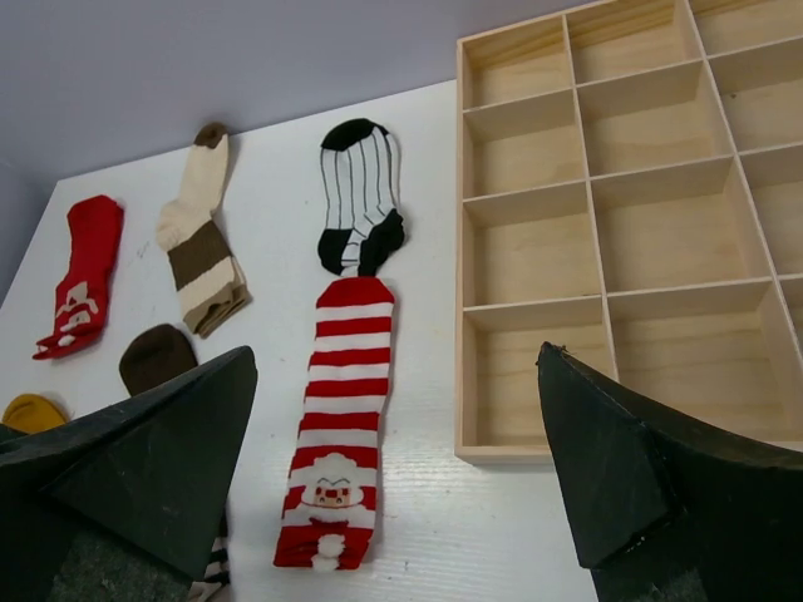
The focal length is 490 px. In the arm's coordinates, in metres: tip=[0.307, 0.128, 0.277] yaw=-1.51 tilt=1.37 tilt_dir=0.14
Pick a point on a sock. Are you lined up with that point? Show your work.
Sock: at (330, 502)
Where the gripper would land, going straight down: (532, 478)
Gap right in the image ≈ -0.163 m
Gap up in the image ≈ -0.014 m
Image right, in the arm's axes = (cos(yaw), sin(yaw)) = (cos(-1.51), sin(-1.51)) = (0.061, -0.998)
Image up, in the arm's axes = (-sin(yaw), cos(yaw)) = (0.998, 0.061)
Move = gap right × image right + gap up × image up = -0.163 × (0.061, -0.998) + (-0.014) × (0.998, 0.061) = (-0.024, 0.162) m
Goal = tip + move = (0.307, 0.128) + (-0.024, 0.162) = (0.283, 0.290) m
Length of the move = √((-0.024)² + 0.162²) = 0.164 m
Lined up (within 0.02 m)? 0.164 ≥ 0.02, so no
